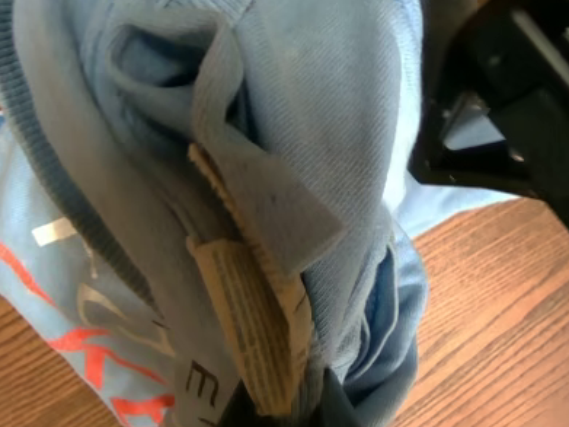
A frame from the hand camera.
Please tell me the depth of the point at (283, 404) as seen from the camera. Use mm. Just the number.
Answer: 76
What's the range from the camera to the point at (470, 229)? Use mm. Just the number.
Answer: 243
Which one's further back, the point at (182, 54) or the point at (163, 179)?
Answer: point at (182, 54)
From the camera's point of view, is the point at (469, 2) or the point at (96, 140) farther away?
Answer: point at (469, 2)
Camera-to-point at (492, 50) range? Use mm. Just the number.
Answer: 103
